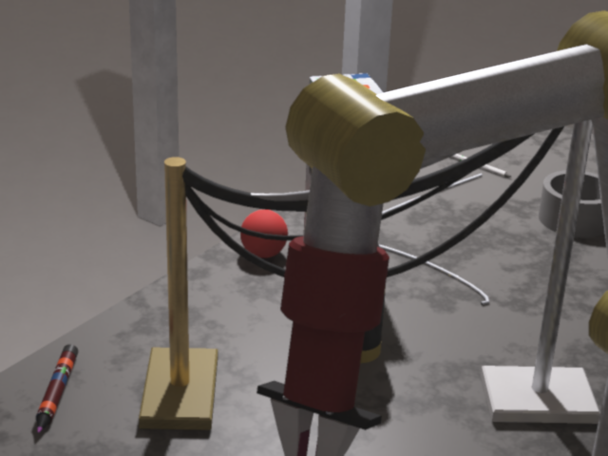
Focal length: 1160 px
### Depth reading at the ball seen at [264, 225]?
approx. 1.341 m

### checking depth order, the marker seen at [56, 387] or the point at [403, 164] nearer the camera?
the point at [403, 164]

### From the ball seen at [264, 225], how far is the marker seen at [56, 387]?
approx. 0.334 m

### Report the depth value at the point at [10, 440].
approx. 1.071 m

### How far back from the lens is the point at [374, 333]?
approx. 1.184 m

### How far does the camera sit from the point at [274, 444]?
approx. 1.078 m

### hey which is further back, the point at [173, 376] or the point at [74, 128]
the point at [74, 128]

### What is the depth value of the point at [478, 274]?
approx. 1.359 m

